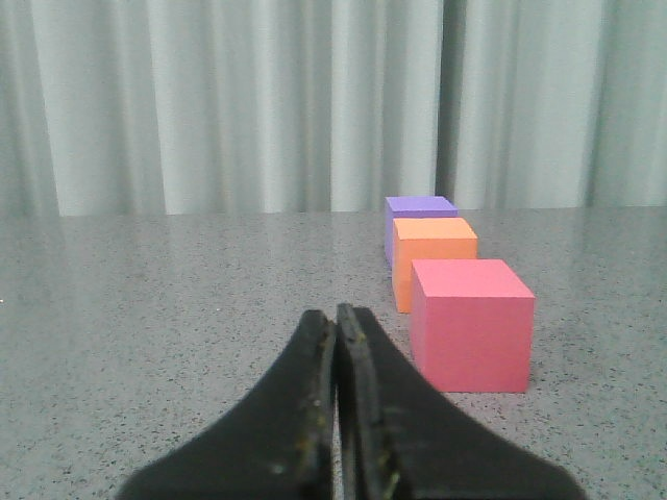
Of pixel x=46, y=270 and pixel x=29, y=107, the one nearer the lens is pixel x=46, y=270.
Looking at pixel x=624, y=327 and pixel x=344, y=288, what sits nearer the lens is pixel x=624, y=327.
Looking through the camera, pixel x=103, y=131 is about six hundred eighty-two millimetres away.
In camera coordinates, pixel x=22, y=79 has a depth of six hundred fifty-eight millimetres.
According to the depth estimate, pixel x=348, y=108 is six hundred seventy-four millimetres from the camera.
